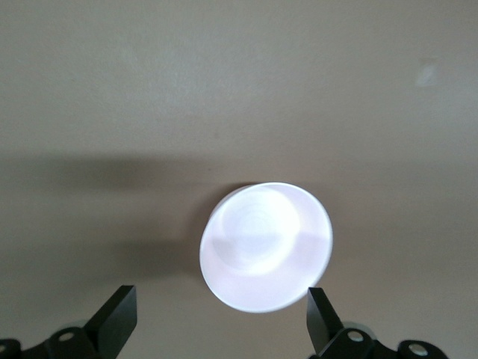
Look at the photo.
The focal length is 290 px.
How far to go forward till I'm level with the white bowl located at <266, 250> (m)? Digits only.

0.139

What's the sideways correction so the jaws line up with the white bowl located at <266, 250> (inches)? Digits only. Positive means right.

+1.4

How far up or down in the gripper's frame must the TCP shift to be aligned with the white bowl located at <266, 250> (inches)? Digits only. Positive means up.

-0.8

